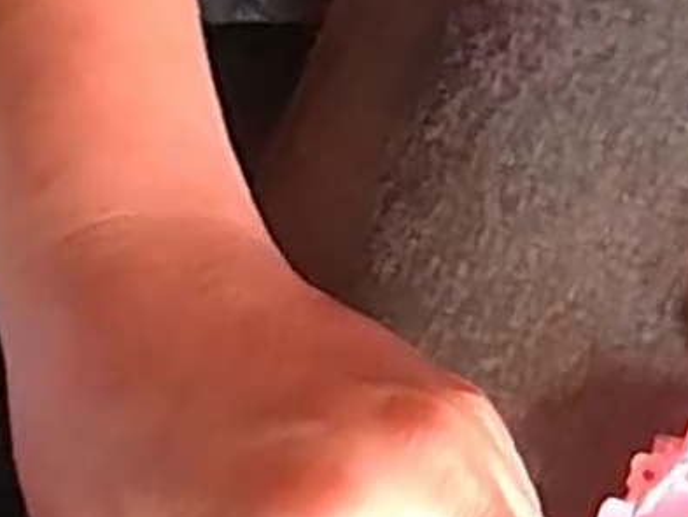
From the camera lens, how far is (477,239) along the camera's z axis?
28.7cm

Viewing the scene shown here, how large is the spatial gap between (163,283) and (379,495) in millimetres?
61

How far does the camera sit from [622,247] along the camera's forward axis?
0.28m

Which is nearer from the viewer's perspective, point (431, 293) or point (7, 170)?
point (7, 170)

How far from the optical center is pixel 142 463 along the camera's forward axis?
213mm

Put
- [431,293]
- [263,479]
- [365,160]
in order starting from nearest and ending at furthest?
[263,479] < [431,293] < [365,160]

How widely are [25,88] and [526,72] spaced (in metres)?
0.11

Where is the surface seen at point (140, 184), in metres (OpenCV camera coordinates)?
(-0.039, -0.014, 0.255)

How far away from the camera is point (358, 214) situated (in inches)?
12.99

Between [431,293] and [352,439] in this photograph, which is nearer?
[352,439]

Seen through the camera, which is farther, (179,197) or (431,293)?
(431,293)

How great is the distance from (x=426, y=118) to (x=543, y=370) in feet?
0.21

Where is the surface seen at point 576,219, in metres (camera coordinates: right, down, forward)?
(0.052, -0.009, 0.287)

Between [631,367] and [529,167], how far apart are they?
0.166ft

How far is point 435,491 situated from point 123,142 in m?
0.10

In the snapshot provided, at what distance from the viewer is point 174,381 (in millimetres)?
219

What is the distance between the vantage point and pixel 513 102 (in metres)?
0.30

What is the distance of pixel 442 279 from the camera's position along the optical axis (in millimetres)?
285

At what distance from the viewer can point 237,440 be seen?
0.21 m

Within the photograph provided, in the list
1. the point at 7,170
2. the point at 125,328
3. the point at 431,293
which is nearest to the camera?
the point at 125,328

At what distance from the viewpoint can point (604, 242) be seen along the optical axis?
285 mm

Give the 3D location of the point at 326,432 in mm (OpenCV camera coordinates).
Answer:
(-3, 28, 207)
